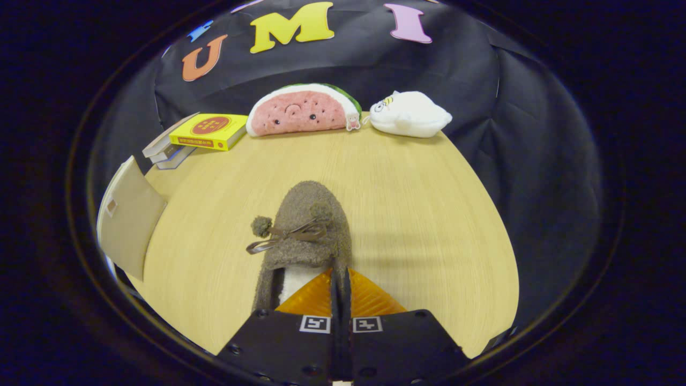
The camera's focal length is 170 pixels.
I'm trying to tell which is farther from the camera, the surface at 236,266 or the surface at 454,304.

The surface at 236,266

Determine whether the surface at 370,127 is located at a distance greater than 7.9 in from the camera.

Yes

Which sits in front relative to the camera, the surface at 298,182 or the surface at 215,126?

The surface at 298,182

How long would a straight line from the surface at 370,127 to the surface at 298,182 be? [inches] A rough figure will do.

Approx. 12 in

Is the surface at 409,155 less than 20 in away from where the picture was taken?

Yes

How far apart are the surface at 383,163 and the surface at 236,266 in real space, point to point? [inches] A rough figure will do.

Approx. 13 in

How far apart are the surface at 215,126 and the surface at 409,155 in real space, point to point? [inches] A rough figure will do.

Approx. 23 in

